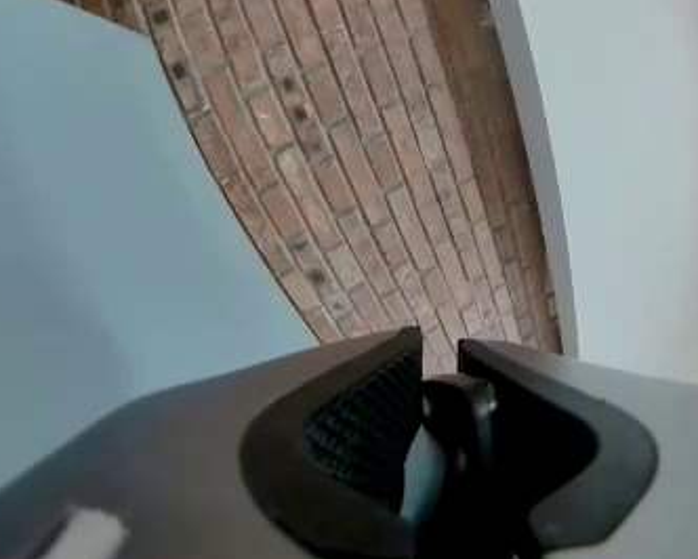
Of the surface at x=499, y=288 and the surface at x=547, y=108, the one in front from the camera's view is the surface at x=547, y=108.
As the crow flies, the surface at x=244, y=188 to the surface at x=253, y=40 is 11.3 inches.
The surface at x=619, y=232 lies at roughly 27.6 inches from the camera.
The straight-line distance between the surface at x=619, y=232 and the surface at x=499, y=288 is 15.8 inches.
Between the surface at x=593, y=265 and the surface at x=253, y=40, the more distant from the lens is the surface at x=593, y=265.
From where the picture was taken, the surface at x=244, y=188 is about 25.0 inches away.
